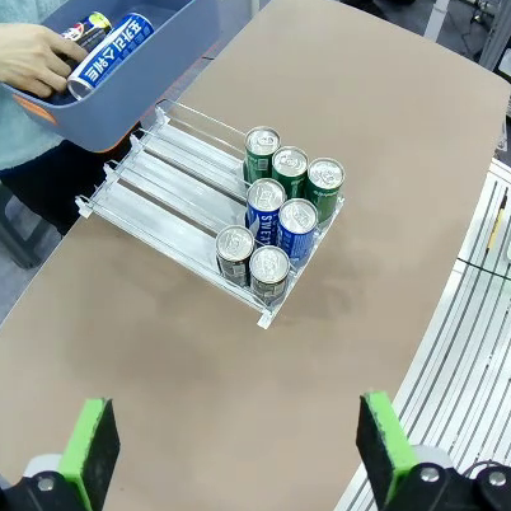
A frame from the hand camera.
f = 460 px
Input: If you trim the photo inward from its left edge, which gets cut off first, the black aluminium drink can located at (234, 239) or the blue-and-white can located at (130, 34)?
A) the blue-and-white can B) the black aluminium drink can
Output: A
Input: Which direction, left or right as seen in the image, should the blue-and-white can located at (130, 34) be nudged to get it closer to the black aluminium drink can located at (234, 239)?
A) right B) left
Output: A
